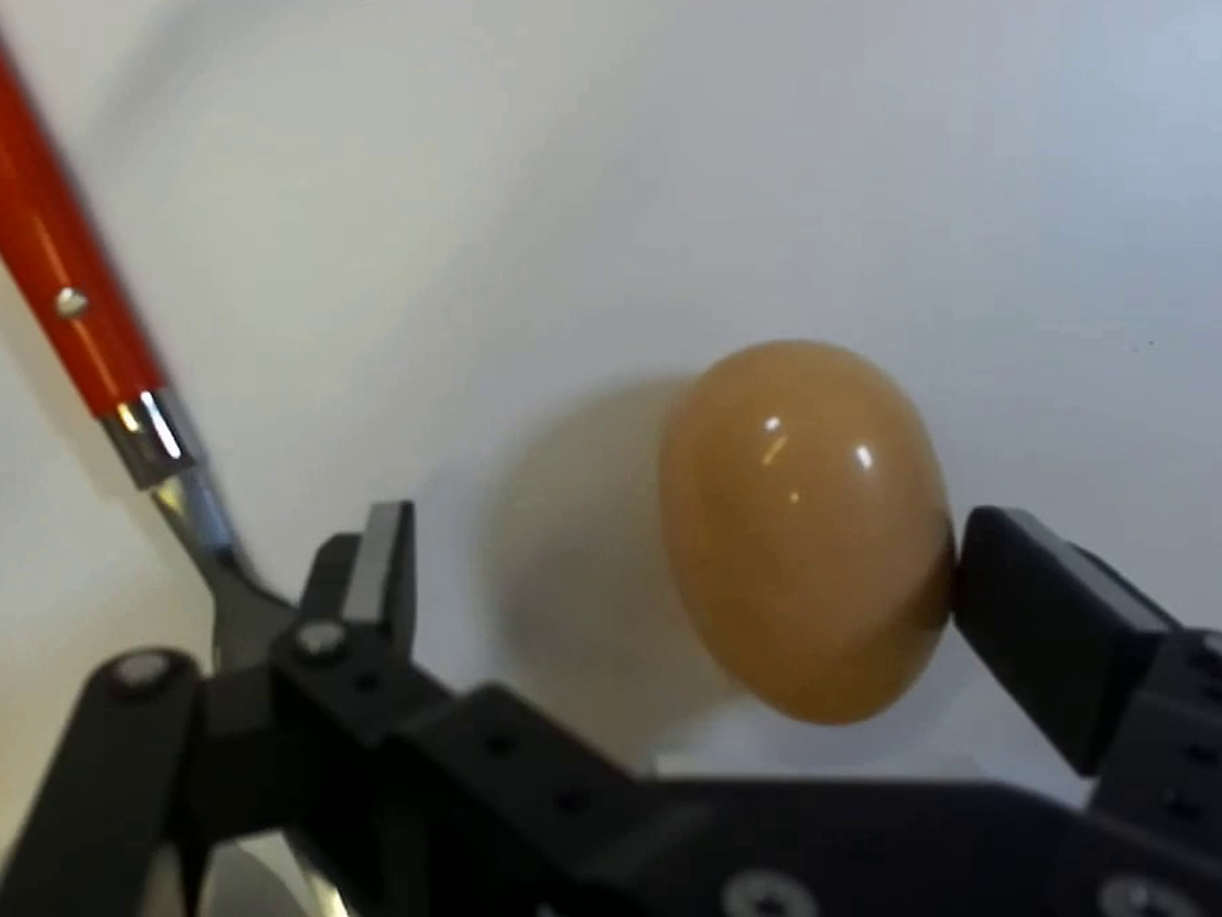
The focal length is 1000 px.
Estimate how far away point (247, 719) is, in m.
0.110
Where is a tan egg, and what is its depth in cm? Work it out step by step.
Location: (799, 470)
Endpoints: (766, 344), (850, 722)
Apparent size = √((850 - 766)² + (722 - 344)²) = 387 px
Physical size ≈ 6.1 cm
Depth = focal length · physical size / apparent size = 1000 · 6.1 / 387 = 15.8 cm
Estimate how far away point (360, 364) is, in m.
0.186
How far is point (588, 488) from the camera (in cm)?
18.7
